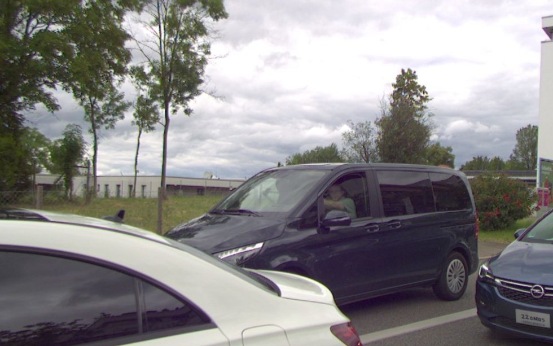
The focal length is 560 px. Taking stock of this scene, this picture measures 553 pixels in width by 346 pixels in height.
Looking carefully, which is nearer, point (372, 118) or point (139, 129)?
point (139, 129)

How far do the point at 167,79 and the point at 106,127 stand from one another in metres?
7.11

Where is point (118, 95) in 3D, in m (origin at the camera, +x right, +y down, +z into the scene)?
(-10.89, -5.15, 38.96)

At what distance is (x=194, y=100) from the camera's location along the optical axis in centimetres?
3482

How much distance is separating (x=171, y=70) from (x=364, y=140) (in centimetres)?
3148

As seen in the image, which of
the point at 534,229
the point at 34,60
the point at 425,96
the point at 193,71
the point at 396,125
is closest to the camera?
the point at 534,229

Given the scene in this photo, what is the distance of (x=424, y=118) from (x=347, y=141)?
36.7 feet

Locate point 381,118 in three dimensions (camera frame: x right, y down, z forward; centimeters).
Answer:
(1273, -623, 6761)

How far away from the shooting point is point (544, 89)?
74.5 meters

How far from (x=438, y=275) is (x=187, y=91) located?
25488mm

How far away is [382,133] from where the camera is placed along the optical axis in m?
61.2

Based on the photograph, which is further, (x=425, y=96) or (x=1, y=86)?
(x=425, y=96)

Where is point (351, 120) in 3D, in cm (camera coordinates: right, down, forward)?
(803, -536, 5991)

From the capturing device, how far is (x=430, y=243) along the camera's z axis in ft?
24.1

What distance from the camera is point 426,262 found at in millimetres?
7317

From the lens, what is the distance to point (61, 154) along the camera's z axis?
88.5 feet

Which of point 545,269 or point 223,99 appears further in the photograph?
point 223,99

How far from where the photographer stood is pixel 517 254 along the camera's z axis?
5.66 m

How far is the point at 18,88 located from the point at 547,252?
951 inches

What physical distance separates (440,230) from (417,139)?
176 feet

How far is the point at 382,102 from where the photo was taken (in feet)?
202

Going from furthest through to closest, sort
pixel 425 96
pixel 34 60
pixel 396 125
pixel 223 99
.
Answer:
1. pixel 425 96
2. pixel 396 125
3. pixel 223 99
4. pixel 34 60

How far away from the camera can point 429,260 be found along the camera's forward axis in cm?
741
